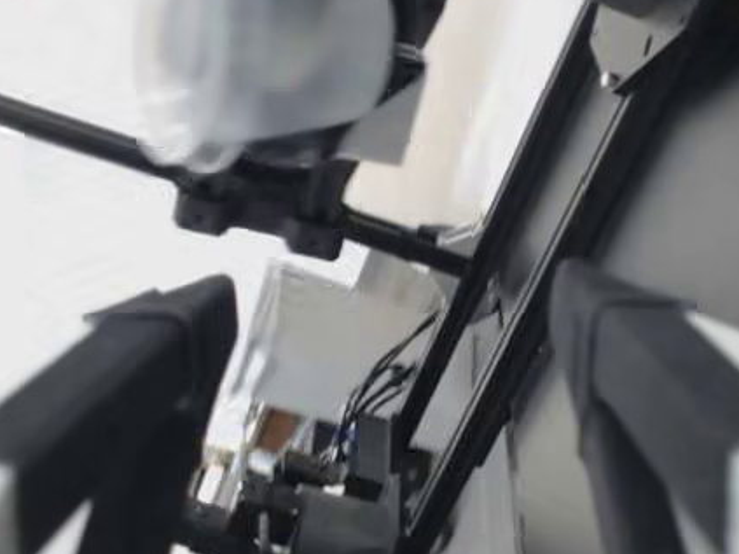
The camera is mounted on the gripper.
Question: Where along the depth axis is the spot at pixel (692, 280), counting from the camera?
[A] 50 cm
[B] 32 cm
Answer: A

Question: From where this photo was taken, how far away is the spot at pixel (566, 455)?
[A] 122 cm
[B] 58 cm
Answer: B

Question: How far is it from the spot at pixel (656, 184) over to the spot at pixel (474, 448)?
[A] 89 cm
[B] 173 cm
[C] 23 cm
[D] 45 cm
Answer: C

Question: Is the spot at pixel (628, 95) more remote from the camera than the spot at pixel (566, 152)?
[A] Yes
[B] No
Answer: B

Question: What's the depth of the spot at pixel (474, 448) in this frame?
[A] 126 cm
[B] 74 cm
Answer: B

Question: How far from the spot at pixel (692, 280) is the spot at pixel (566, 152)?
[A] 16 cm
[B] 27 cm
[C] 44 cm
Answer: B

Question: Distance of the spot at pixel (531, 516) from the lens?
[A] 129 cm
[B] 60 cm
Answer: B

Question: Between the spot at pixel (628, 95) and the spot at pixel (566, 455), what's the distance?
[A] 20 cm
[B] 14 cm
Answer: A

